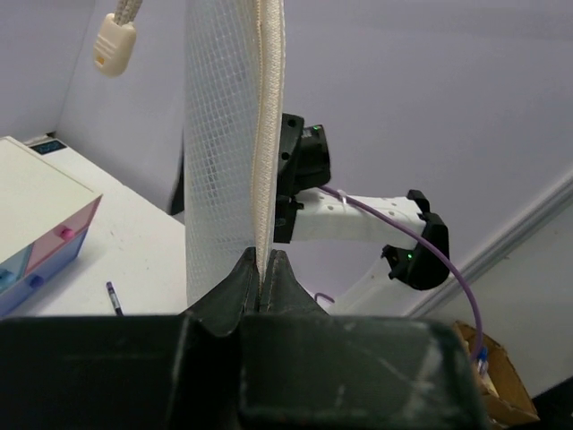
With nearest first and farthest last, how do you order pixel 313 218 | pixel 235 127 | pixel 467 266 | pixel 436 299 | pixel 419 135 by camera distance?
pixel 235 127 < pixel 313 218 < pixel 419 135 < pixel 467 266 < pixel 436 299

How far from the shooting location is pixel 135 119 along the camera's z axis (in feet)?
2.800

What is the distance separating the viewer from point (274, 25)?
12.2 cm

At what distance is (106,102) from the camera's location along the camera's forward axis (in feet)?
2.781

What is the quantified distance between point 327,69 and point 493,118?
34.6cm

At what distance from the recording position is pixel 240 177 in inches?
5.84

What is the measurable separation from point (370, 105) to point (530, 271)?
56.1 cm

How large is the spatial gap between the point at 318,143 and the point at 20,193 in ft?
1.388

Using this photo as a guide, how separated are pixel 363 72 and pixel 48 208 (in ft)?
1.990

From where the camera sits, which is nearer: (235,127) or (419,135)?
(235,127)

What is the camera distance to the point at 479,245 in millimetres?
816

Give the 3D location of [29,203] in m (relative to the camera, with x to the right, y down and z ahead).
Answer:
(-0.351, -0.020, 0.486)

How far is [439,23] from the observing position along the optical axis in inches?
25.17

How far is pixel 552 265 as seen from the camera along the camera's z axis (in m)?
0.815

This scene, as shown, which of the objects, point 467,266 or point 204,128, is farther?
point 467,266

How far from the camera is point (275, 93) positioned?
0.124m

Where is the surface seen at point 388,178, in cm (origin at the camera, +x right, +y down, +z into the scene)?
(24.3, -8.9, 78.8)

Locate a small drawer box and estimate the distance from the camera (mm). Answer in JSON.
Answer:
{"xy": [45, 251], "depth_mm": 502}
